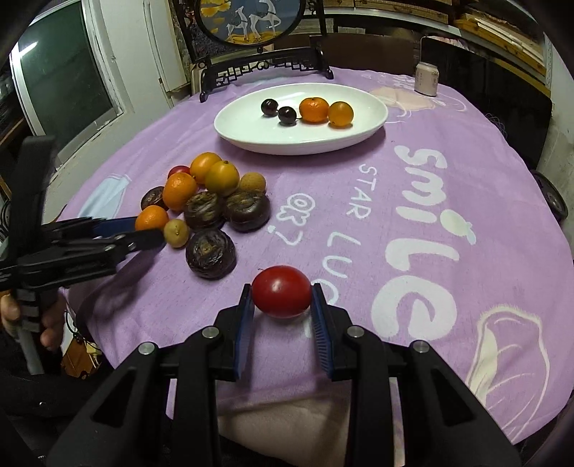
Give your best guess for how wide the red fruit at <280, 289> is. Use cm.
Answer: Something like 3.0 centimeters.
Give me the range from the camera to the white oval plate at <240, 122>. Use cm.
Answer: About 31.9 centimeters from the camera.
Which one is closer up, the small can at <427, 73> or the dark cherry at <287, 115>?
Answer: Should be the dark cherry.
I'd like the distance from the camera to the small orange fruit at <180, 187>. Use cm.
Answer: 20.0 centimeters, roughly.
